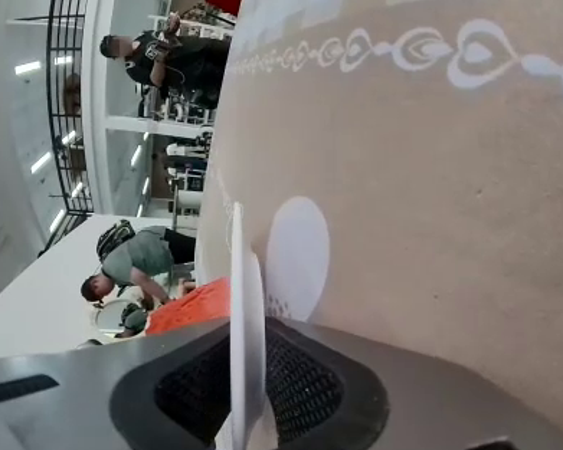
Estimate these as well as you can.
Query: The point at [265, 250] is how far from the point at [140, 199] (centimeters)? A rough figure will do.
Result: About 768 cm
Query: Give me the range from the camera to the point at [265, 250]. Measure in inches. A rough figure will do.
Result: About 6 in
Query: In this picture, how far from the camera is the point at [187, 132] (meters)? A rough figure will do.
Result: About 3.80 m
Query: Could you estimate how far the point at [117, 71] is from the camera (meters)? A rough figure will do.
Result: About 2.98 m
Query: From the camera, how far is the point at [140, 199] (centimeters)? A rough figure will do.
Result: About 624 cm
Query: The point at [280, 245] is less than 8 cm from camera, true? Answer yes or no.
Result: No
